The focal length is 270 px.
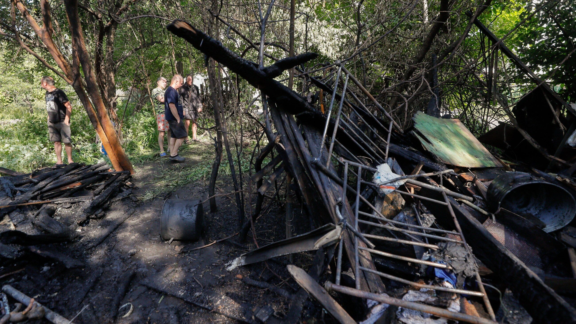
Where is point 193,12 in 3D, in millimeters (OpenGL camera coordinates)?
(-2226, 3494, -6293)

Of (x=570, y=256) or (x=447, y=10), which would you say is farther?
(x=447, y=10)

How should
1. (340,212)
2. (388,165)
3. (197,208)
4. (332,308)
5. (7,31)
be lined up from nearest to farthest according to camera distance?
(332,308) → (340,212) → (388,165) → (197,208) → (7,31)

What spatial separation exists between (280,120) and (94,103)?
4291 millimetres

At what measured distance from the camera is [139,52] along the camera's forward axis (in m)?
9.27

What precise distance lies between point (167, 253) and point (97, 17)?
22.2 ft

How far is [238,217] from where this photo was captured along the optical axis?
4.01 meters

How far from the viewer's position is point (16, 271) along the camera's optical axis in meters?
2.95

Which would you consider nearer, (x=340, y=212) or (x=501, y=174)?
(x=340, y=212)

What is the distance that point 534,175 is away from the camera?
344cm

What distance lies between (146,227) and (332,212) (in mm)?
3112

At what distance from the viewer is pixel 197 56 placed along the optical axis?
33.6ft

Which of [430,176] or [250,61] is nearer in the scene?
[250,61]

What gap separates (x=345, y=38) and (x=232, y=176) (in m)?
6.18

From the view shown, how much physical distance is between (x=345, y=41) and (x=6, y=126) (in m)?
11.4

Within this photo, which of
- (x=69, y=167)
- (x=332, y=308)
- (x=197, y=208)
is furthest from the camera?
(x=69, y=167)

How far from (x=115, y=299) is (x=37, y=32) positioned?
4873 millimetres

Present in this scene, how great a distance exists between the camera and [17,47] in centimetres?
766

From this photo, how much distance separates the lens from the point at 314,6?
307 inches

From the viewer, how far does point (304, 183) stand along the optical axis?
264cm

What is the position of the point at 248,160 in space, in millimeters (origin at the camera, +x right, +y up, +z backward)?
(-924, 29, -6309)

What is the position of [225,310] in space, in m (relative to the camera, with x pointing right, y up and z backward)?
(-0.60, -1.44, -2.60)

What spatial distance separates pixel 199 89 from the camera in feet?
34.3
